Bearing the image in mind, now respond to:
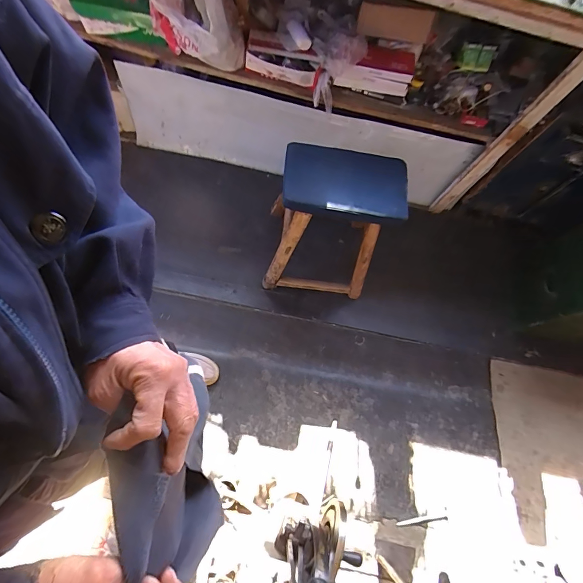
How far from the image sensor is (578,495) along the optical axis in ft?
3.606

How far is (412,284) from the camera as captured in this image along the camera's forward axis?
49.95 inches

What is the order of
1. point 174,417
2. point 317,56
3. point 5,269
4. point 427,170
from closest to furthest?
point 5,269 < point 174,417 < point 317,56 < point 427,170

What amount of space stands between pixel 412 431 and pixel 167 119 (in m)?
1.361

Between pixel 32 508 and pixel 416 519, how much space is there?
42.38 inches

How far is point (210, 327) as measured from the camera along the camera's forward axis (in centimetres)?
118.0

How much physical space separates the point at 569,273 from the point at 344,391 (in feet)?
2.638

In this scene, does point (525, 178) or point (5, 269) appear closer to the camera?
point (5, 269)

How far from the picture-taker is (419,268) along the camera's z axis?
49.42 inches

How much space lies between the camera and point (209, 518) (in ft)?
1.278

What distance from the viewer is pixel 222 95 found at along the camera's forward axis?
1.160m

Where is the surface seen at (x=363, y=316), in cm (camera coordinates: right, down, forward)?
(25.8, 9.0, 125.3)

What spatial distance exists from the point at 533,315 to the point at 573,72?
70.9 centimetres

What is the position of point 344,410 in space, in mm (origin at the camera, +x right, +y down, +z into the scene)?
(176, 397, 1163)

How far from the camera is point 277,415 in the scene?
3.731 feet

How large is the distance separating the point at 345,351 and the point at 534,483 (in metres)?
0.726

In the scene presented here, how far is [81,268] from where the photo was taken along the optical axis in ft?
1.010

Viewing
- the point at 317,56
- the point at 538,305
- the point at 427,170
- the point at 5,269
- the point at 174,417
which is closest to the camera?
the point at 5,269

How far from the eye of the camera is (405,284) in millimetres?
1271

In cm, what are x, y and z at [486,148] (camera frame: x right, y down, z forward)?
(60.5, -44.2, 107.9)

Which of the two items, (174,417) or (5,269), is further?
(174,417)

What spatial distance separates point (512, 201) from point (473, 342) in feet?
1.755

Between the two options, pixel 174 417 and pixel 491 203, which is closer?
pixel 174 417
